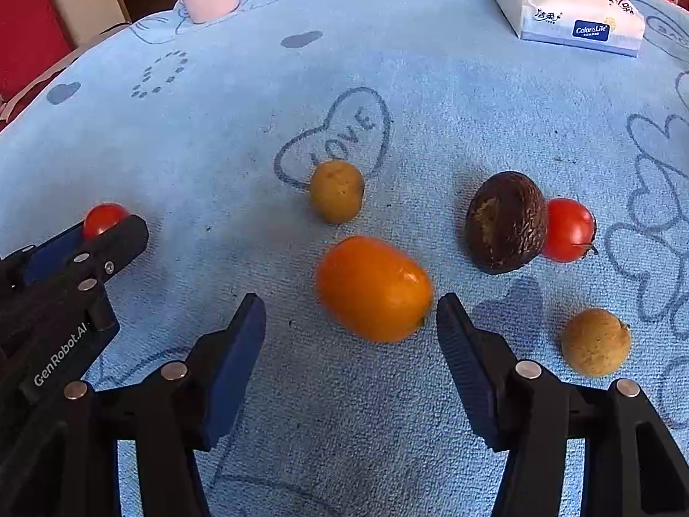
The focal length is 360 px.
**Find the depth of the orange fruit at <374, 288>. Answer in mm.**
112mm.

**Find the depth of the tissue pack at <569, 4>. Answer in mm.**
204mm.

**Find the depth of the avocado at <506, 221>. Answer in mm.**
123mm.

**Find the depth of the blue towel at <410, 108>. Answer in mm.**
202mm.

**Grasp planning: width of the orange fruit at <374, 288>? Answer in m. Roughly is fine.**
0.04m.

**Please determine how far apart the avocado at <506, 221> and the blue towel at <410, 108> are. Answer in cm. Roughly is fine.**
10cm.

